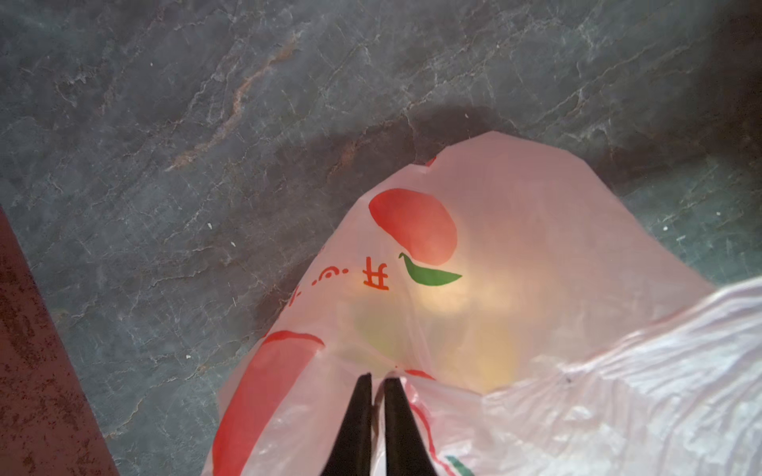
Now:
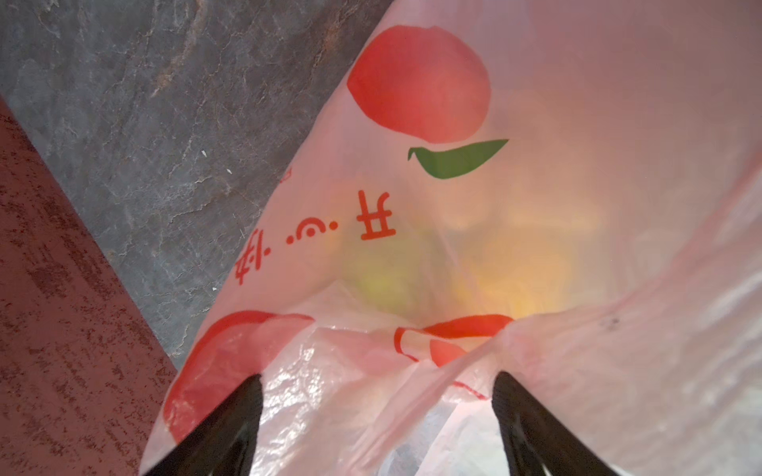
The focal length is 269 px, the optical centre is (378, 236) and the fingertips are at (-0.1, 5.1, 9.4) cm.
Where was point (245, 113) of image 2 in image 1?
[260, 198]
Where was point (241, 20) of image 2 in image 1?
[271, 130]
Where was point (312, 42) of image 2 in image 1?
[331, 157]
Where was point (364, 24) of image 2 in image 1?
[374, 152]
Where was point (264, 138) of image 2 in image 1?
[275, 220]
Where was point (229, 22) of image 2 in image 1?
[260, 129]
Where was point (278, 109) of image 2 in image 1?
[292, 199]
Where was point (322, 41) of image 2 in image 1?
[340, 158]
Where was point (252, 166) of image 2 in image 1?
[258, 242]
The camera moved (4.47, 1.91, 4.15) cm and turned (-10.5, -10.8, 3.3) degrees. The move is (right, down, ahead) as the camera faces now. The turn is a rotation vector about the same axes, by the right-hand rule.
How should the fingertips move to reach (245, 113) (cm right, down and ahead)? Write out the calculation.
Same point in image 1: (260, 198)
Lens distortion: small
Corrected for the turn = (260, 198) rotated by (10.5, 10.8, -3.3) degrees = (310, 155)
Disparity in x = 310 - 245 = 65 px
Pixels from centre = 310 - 378 = -68 px
Depth = (focal length · move right - pixels from centre · move ahead) / disparity = (269 · 4.47 - (-68) · 4.15) / 65 = (1202.43 - (-282.2)) / 65 = 1484.63 / 65 = 22.8 cm
Right of the camera ≈ -11.3 cm
Down from the camera ≈ -9.8 cm
Offset = (right, down, depth) - fingertips = (-11.3, -9.8, 22.8) - (-0.1, 5.1, 9.4) = (-11.2, -14.9, 13.4) cm
Between the fingers? no
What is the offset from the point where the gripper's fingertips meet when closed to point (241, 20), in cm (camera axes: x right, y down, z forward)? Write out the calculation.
Same point in image 1: (271, 130)
Lens distortion: small
Corrected for the turn = (271, 130) rotated by (10.5, 10.8, -3.3) degrees = (312, 82)
Disparity in x = 312 - 241 = 71 px
Pixels from centre = 312 - 378 = -66 px
Depth = (focal length · move right - pixels from centre · move ahead) / disparity = (269 · 4.47 - (-66) · 4.15) / 71 = (1202.43 - (-273.9)) / 71 = 1476.33 / 71 = 20.8 cm
Right of the camera ≈ -10.7 cm
Down from the camera ≈ -15.7 cm
Offset = (right, down, depth) - fingertips = (-10.7, -15.7, 20.8) - (-0.1, 5.1, 9.4) = (-10.6, -20.8, 11.4) cm
Between the fingers? no
